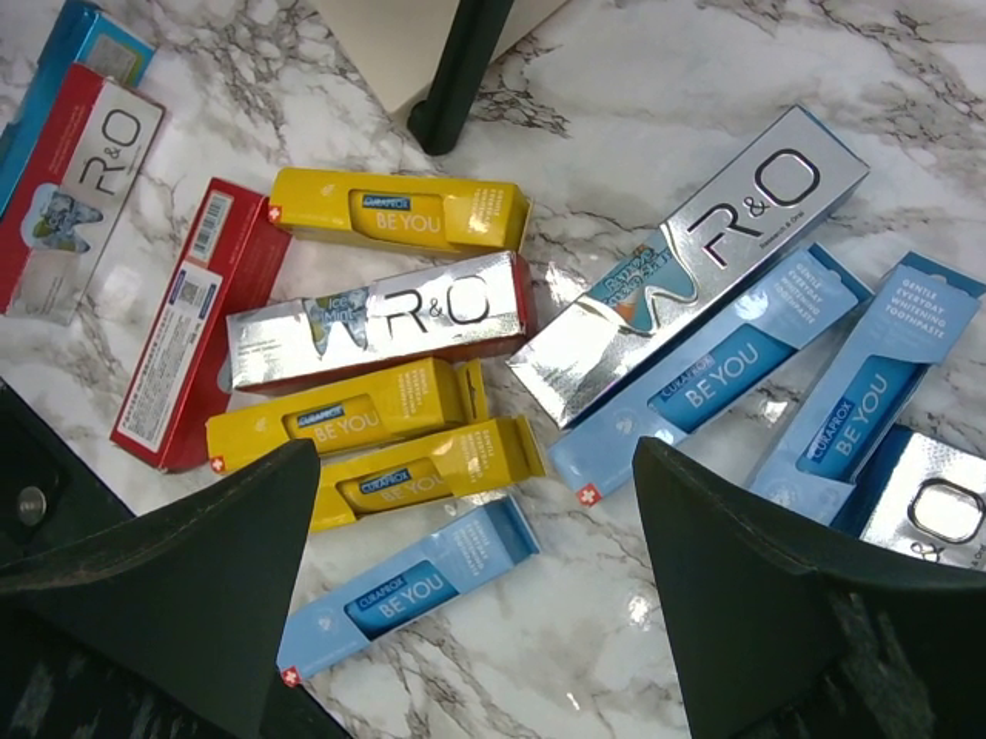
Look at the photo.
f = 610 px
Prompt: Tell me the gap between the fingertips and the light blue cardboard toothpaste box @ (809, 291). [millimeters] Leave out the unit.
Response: 208

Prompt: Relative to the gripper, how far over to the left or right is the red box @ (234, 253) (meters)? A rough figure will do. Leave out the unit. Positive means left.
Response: 0.16

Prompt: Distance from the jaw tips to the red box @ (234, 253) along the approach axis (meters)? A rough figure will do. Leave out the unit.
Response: 0.22

